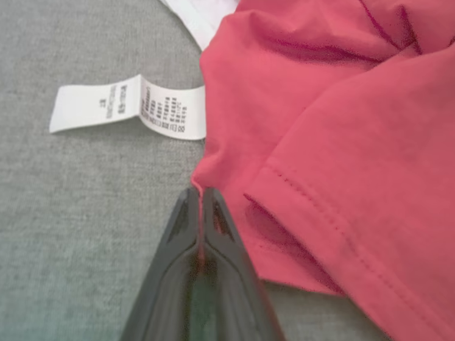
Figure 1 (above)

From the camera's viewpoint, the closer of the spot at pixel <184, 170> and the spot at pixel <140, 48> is the spot at pixel <184, 170>.
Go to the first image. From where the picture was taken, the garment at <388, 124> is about twelve centimetres away.
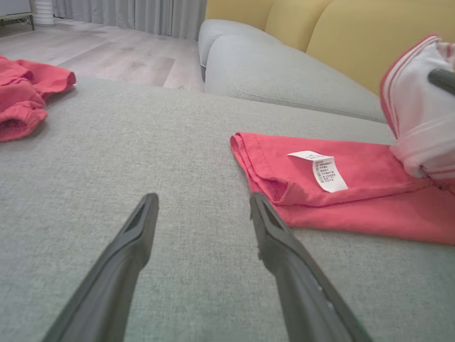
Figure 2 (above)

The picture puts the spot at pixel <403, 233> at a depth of twenty centimetres.
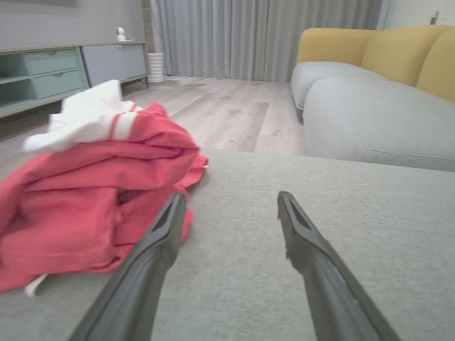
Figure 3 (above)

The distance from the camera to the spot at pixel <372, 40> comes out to two hundred twelve centimetres.
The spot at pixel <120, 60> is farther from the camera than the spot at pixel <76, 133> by two hundred nine centimetres.
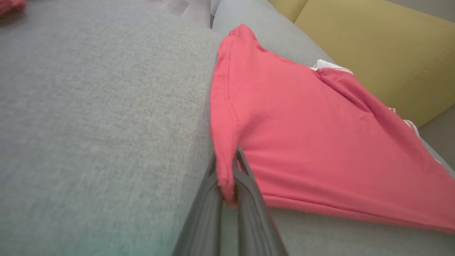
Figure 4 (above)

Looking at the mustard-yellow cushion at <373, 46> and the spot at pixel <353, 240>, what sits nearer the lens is the spot at pixel <353, 240>.
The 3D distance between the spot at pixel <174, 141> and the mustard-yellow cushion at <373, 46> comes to ninety-five centimetres.
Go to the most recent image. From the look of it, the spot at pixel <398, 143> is twenty-five centimetres from the camera.
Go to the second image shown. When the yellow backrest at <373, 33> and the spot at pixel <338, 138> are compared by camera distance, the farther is the yellow backrest at <373, 33>.
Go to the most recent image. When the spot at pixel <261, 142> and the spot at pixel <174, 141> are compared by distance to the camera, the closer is the spot at pixel <174, 141>.
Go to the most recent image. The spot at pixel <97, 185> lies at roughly eight centimetres from the camera.
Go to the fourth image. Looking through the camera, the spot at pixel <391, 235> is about fourteen centimetres away.
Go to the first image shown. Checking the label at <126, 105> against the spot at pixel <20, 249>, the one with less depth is the spot at pixel <20, 249>.
